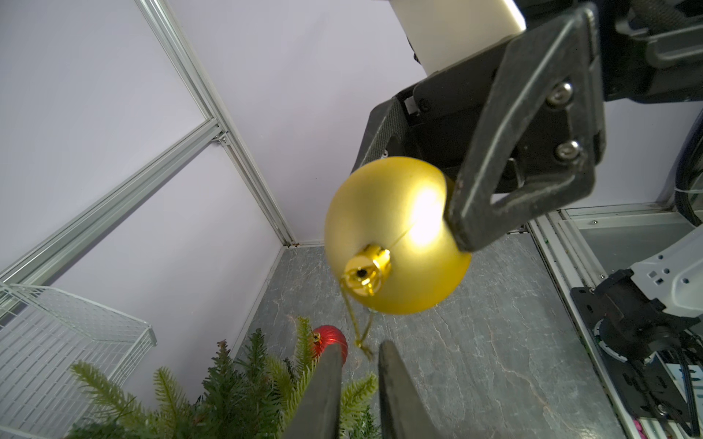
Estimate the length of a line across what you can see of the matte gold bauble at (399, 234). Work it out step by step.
Physical span ~ 3.8 cm
Endpoints: (326, 254), (446, 223)
Span in the image = sqrt((446 - 326)**2 + (254 - 223)**2) = 124 px
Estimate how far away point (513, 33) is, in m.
0.096
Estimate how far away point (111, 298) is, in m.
0.405
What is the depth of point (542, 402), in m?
0.387
